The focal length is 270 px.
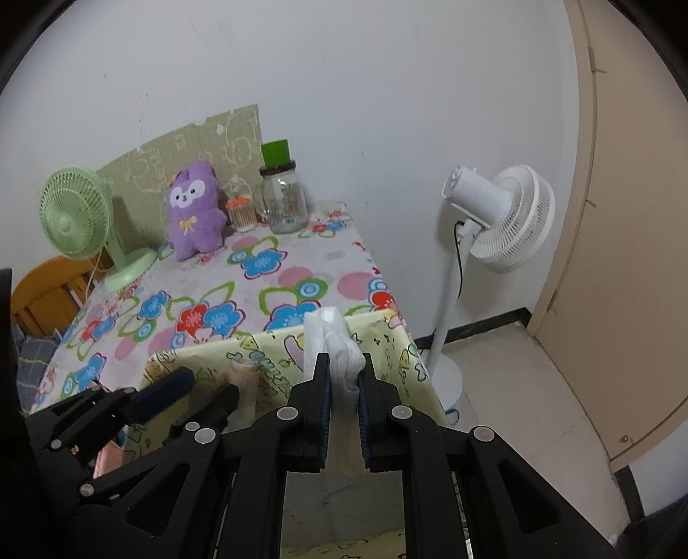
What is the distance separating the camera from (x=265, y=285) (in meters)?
0.388

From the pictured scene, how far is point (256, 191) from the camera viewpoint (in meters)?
0.584

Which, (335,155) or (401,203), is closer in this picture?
(335,155)

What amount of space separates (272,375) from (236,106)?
1.888ft

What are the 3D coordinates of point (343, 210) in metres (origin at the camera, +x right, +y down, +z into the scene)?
(0.004, -0.191, 0.580)

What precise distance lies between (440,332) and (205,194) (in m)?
0.808

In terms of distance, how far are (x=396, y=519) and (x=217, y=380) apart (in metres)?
0.167

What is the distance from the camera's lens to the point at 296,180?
0.466 metres

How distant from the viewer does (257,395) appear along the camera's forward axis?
197 mm

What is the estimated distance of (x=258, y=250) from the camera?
1.567 ft

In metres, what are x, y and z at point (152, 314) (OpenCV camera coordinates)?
(-0.325, 0.033, 0.368)

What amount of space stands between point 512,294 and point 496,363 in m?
0.314

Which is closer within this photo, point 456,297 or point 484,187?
point 484,187

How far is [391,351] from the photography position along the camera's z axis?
0.171m

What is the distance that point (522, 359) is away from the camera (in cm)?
99.8

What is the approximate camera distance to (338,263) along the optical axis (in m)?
0.411

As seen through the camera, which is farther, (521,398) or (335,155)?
(521,398)

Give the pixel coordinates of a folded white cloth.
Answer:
[333,344]
